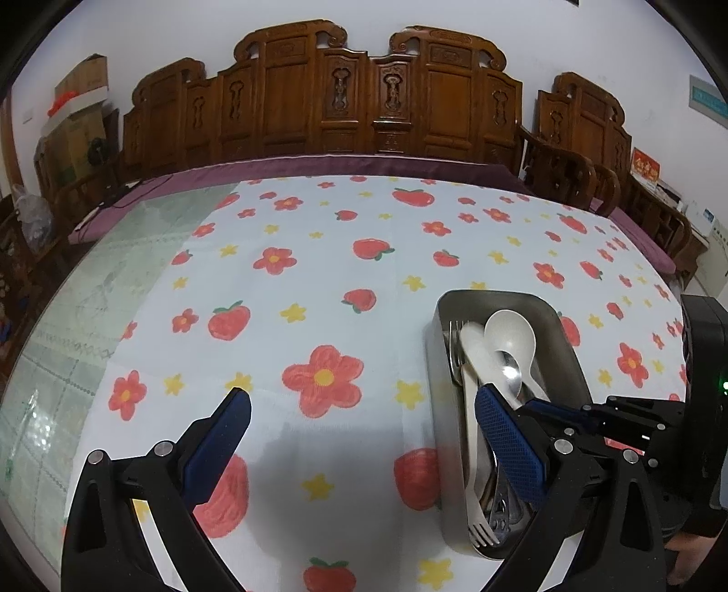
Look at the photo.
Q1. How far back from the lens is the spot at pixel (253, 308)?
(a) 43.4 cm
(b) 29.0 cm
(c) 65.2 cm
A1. b

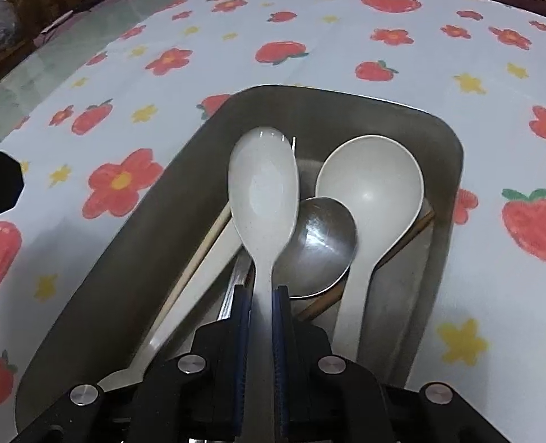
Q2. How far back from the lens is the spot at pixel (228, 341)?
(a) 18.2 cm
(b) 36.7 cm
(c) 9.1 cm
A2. c

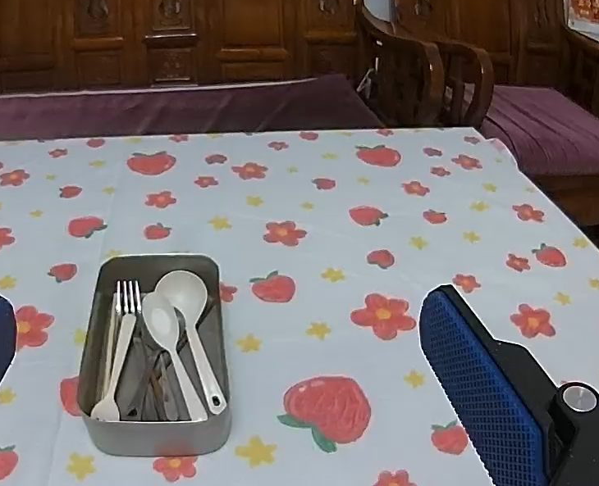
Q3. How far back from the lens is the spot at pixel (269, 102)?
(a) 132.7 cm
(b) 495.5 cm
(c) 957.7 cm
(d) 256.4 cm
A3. a

